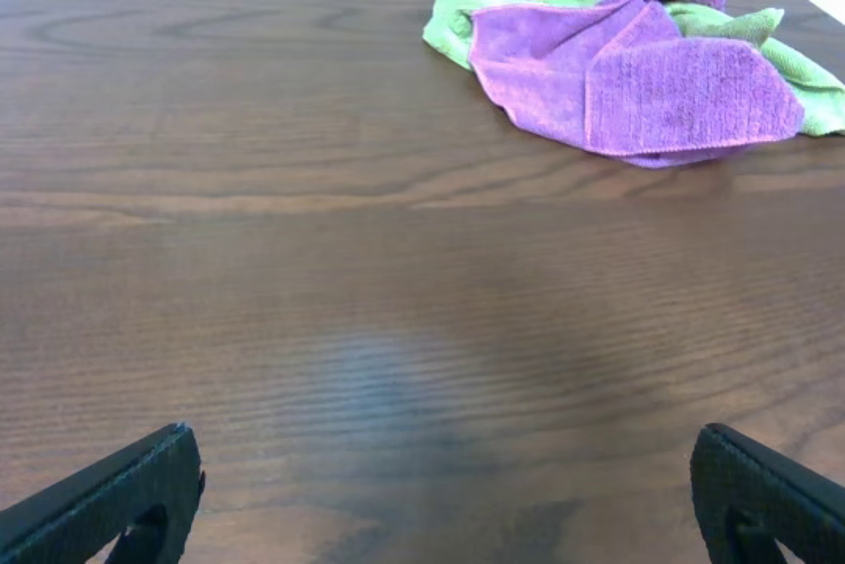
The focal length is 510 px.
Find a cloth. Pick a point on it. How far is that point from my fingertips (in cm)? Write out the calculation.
Where the fingertips would meet: pixel (437, 466), depth ≈ 9.5 cm
Cloth: pixel (656, 99), depth ≈ 33.3 cm
Ahead = object depth - fingertip depth = 33.3 - 9.5 = 23.8 cm
Right of the fingertips ≈ 14.4 cm
Down from the fingertips ≈ -15.4 cm
Distance = sqrt(ahead^2 + right^2 + down^2) = sqrt(23.8^2 + 14.4^2 + (-15.4)^2) = 31.8 cm
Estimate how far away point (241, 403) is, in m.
0.228
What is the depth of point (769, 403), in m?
0.244
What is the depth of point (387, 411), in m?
0.230
